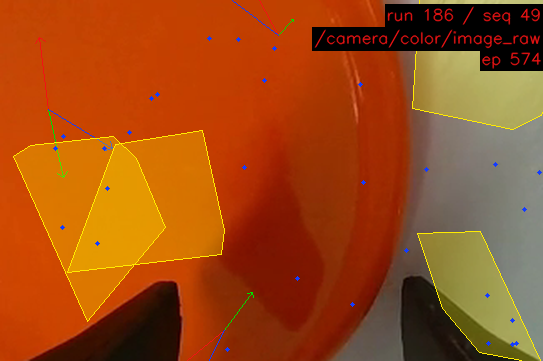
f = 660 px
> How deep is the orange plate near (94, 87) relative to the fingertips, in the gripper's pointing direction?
3.8 cm
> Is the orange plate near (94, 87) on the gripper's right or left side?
left
